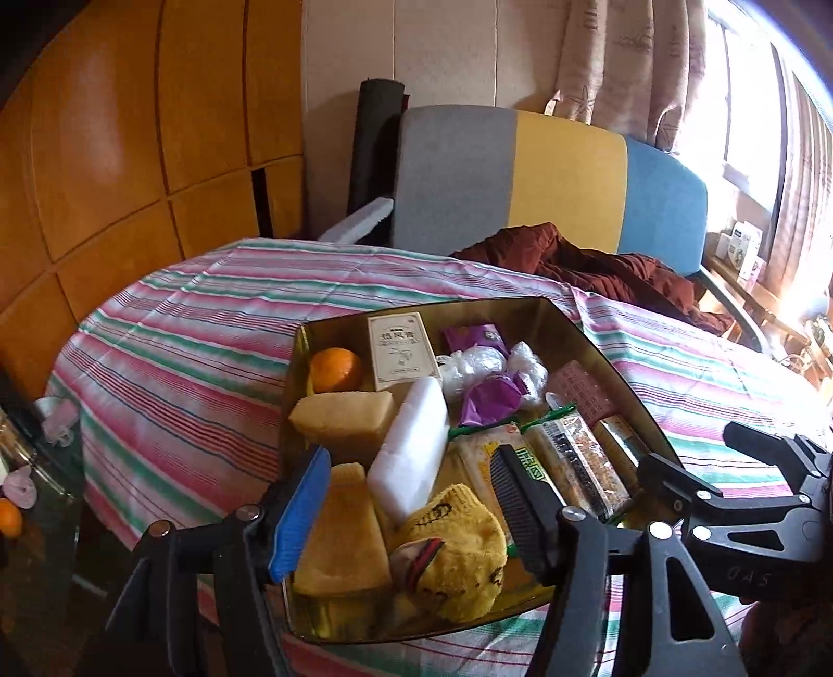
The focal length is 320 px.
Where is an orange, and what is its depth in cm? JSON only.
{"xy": [333, 367], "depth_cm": 26.5}
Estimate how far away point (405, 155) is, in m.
0.887
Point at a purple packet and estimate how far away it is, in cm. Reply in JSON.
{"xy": [461, 335], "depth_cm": 33.0}
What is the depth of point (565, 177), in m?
0.779
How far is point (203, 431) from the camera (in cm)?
25.7
